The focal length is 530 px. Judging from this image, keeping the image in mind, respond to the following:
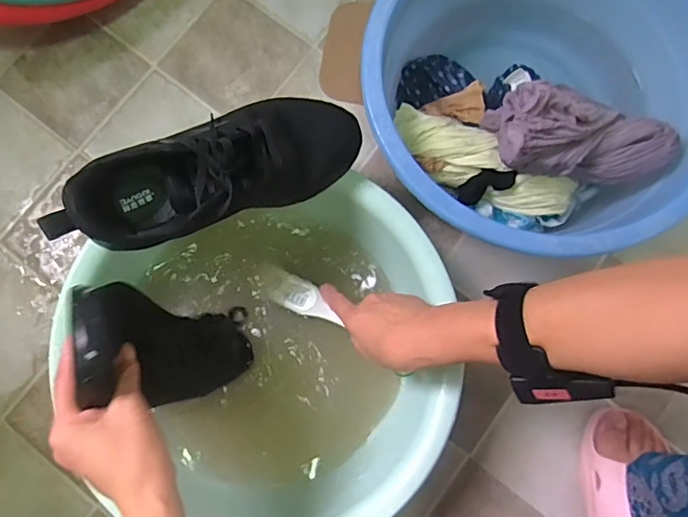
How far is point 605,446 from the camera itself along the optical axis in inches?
23.96

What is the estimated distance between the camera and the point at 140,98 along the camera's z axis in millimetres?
673

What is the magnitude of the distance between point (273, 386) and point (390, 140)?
28.8cm

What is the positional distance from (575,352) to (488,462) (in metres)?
0.324

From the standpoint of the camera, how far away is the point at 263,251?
1.994 feet

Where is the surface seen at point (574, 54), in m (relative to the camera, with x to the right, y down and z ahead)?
(0.277, -0.248, 0.669)

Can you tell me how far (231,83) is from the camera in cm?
68.8

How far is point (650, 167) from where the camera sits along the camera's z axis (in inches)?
22.10

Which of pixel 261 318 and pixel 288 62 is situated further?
pixel 288 62

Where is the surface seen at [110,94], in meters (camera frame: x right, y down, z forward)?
(-0.309, -0.216, 0.672)

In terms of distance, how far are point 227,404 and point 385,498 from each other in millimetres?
192

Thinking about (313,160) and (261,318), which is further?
(261,318)

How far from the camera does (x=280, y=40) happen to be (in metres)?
0.704

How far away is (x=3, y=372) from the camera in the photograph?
2.004 feet

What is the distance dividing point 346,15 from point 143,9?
10.93 inches

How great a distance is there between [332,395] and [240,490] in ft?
0.445

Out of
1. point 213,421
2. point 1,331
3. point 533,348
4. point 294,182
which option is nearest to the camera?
point 533,348

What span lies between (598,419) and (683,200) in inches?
10.09

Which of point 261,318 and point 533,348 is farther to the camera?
point 261,318

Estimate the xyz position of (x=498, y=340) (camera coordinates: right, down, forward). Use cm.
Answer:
(10.6, 5.7, 38.3)

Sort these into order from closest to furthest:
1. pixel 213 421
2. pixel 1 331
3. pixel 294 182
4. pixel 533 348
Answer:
pixel 533 348 → pixel 294 182 → pixel 213 421 → pixel 1 331

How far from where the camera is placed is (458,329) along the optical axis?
0.405m

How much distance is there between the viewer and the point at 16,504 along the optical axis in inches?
22.79
